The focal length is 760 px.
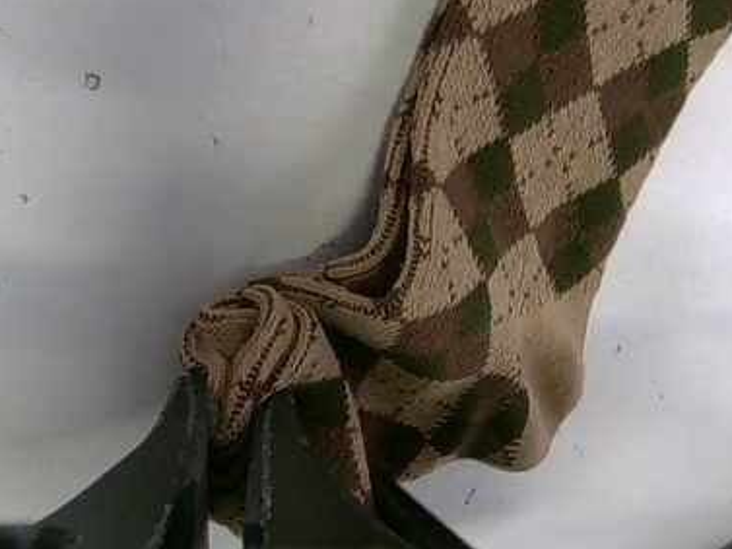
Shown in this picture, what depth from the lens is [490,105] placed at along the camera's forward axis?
0.157 metres

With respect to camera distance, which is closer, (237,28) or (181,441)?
(181,441)

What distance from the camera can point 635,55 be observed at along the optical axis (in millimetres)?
170

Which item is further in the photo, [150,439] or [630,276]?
[630,276]

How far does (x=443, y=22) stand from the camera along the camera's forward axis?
0.149m

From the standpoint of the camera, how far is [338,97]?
0.147m

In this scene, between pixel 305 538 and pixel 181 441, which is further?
pixel 181 441

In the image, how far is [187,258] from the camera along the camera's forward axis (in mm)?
146

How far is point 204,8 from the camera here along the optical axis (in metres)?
0.126

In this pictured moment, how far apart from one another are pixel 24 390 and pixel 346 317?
6.5 cm

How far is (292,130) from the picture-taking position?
145 mm

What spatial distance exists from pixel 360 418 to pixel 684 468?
0.594 ft

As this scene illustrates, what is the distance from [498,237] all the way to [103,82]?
0.292 ft

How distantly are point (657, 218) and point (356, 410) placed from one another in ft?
0.355

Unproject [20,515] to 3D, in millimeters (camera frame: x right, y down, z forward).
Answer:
(-74, 52, 153)

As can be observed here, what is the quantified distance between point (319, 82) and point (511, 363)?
81 mm

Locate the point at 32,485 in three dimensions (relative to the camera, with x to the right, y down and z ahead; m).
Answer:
(-0.070, 0.045, 0.151)

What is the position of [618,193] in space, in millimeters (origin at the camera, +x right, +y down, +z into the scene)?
(58, -19, 185)

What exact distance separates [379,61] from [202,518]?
0.098 meters

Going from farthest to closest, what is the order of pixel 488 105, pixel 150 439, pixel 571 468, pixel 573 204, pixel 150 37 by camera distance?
1. pixel 571 468
2. pixel 573 204
3. pixel 488 105
4. pixel 150 37
5. pixel 150 439

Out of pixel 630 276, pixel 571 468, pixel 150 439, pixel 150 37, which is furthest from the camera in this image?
pixel 571 468

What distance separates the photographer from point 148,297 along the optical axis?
0.145m

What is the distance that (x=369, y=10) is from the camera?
0.467 ft
